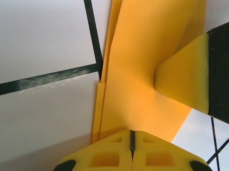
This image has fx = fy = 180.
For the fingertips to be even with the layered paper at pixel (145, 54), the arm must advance 3.1cm.
